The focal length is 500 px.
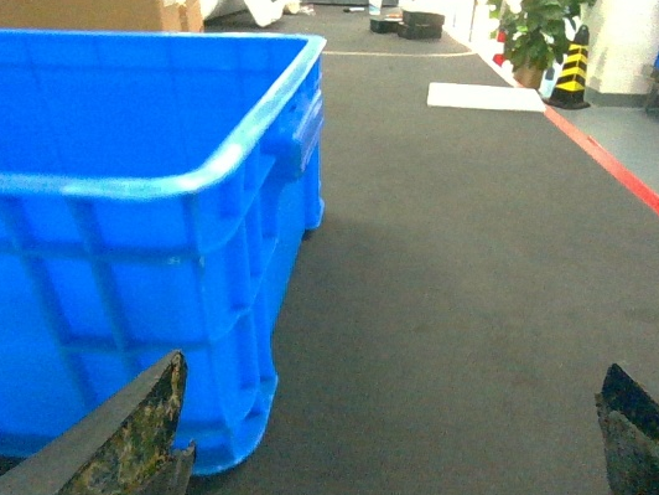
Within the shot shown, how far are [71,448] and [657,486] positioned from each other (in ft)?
0.31

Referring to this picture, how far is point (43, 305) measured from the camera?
0.668ft

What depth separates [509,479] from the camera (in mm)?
269

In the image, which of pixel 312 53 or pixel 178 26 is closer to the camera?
pixel 312 53

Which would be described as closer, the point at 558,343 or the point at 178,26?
the point at 558,343

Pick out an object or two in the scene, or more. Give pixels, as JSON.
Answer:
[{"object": "green plant", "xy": [540, 1]}]

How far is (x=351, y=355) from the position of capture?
353 mm

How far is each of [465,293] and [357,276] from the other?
0.09m

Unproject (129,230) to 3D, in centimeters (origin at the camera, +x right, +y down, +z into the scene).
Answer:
(-7.5, -0.6, 18.7)

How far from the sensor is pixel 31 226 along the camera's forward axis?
19.0 cm

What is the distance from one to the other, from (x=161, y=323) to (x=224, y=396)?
5.5cm

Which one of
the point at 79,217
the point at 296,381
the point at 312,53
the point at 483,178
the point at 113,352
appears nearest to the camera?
the point at 79,217

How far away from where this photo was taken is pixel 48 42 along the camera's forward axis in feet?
1.50

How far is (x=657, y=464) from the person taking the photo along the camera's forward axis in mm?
82

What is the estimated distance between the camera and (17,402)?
0.24 meters

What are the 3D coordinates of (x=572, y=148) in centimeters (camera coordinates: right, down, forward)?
(37.8, -15.4, 76.3)

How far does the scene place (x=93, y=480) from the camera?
7.0 centimetres

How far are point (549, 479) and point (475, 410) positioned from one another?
0.06 m
